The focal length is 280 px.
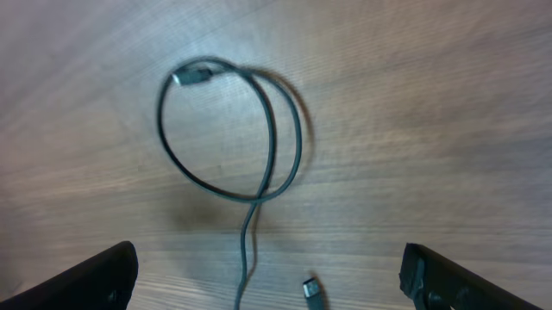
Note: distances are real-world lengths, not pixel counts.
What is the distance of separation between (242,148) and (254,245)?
0.318ft

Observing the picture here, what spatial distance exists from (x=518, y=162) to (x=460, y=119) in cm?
3.9

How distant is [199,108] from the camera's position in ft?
0.77

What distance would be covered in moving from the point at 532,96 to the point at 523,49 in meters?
0.03

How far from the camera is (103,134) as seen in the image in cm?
29.8

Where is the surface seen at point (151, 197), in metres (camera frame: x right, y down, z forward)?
(-0.132, 0.047, 0.301)

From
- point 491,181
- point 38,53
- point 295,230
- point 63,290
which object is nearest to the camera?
point 63,290

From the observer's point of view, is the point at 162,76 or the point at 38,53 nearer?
the point at 162,76

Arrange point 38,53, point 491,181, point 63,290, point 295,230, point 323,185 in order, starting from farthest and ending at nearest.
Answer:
point 38,53 > point 295,230 > point 323,185 > point 491,181 > point 63,290

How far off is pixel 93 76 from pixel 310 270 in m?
0.28

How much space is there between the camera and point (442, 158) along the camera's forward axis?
171 mm

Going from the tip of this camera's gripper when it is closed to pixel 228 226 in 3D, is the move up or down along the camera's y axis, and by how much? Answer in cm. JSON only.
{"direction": "down", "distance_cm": 3.5}

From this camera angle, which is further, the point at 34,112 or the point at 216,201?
the point at 34,112

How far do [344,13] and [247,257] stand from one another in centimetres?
22.4

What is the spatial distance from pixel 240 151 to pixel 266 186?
36 mm

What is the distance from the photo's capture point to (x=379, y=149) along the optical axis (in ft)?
0.60

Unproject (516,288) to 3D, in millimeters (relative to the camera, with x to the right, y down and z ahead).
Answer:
(157, 87, 179)

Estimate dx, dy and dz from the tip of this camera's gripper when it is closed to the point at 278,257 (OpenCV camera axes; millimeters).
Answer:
(5, 59, 161)

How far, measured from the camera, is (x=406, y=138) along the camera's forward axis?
0.574ft

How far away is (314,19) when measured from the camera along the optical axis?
17.3 cm

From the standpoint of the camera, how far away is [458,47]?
0.487 feet

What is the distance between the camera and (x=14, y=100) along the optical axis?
1.141 ft

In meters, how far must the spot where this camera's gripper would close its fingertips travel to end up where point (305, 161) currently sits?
0.12

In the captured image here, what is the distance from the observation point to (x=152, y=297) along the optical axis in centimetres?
37.7

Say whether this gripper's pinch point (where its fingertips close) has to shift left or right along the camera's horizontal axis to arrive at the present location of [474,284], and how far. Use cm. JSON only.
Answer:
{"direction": "right", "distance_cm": 4.8}

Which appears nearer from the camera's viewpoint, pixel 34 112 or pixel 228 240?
pixel 228 240

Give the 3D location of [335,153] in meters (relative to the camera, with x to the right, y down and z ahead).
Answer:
(0.044, 0.000, 0.198)
